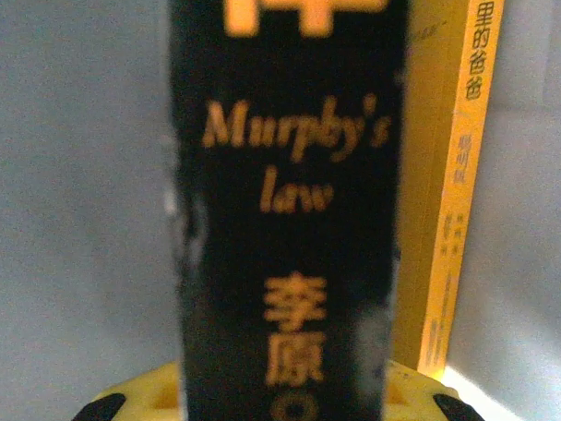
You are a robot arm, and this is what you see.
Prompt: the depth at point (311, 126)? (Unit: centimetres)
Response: 5 cm

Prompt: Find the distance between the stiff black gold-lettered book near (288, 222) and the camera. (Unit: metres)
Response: 0.05 m

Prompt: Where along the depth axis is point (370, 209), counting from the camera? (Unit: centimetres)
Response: 5 cm

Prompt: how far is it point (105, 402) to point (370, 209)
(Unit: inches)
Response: 2 in

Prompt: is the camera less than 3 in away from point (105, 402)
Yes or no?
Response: yes

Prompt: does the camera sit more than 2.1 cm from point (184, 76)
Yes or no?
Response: yes

